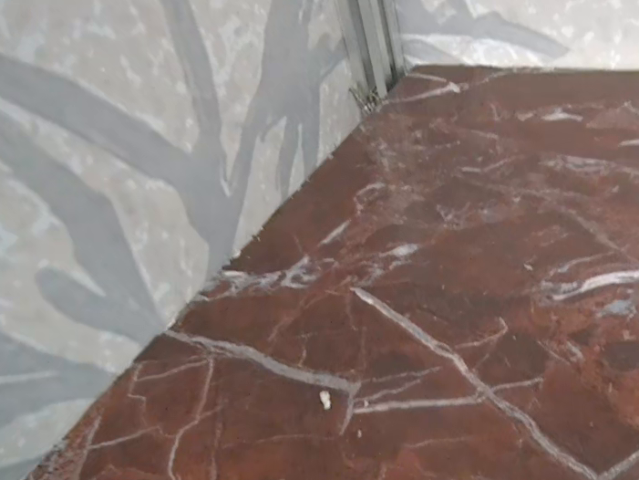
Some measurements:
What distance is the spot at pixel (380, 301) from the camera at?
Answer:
Depth: 27.6 cm.
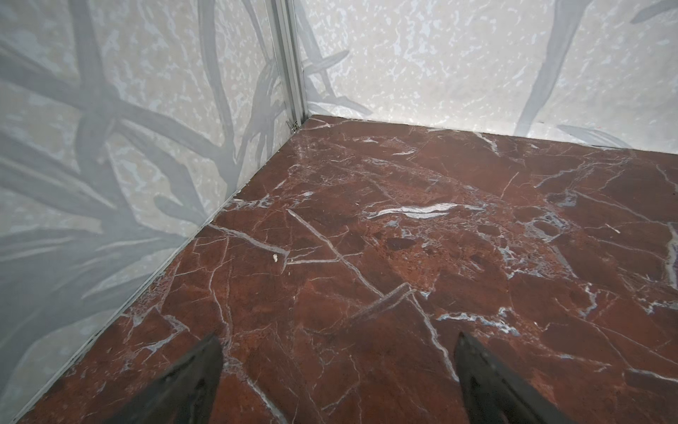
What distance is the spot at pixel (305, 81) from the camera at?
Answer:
Depth: 45.3 cm.
